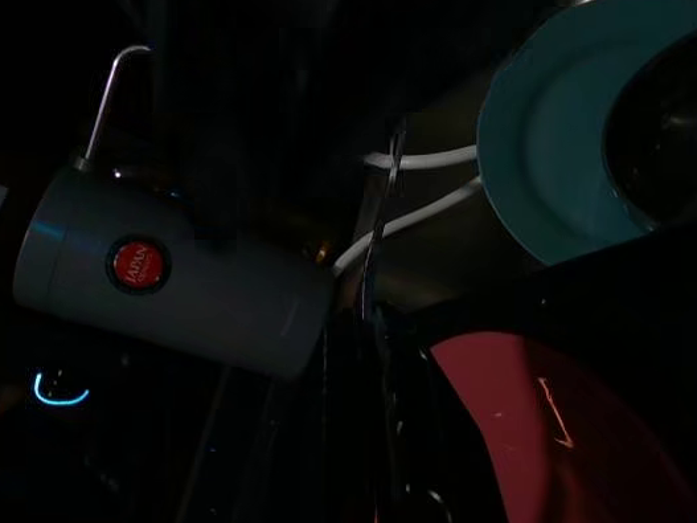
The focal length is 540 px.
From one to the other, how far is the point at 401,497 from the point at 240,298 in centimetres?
38.0

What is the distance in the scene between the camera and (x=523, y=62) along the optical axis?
367 mm

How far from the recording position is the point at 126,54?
0.40 meters

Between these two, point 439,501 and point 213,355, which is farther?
point 213,355

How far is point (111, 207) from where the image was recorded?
16.12 inches

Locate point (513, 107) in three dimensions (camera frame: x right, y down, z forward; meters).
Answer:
(0.117, -0.109, 0.382)

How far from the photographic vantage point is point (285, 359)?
0.46 m

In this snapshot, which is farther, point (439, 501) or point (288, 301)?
point (288, 301)

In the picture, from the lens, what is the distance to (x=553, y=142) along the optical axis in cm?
37.9

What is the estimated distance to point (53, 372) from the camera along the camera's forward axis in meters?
0.52

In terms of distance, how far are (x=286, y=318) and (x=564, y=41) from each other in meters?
0.29

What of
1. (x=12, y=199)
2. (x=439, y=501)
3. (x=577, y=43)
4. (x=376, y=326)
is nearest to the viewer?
(x=439, y=501)

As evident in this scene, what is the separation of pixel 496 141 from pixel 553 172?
0.148 feet

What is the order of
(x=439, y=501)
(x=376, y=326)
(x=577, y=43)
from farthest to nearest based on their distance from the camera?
1. (x=577, y=43)
2. (x=376, y=326)
3. (x=439, y=501)

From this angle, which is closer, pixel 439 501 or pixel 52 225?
pixel 439 501

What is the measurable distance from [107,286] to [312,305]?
165 mm

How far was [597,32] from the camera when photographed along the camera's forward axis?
34.6 centimetres

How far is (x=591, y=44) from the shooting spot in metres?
0.35

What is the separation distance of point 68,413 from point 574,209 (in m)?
0.50

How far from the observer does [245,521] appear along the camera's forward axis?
0.50m

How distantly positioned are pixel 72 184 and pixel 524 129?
34.0 cm

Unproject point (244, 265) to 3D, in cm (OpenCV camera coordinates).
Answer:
(-8.6, 0.3, 44.0)

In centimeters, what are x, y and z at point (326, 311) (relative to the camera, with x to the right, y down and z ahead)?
(-1.9, 4.3, 46.3)
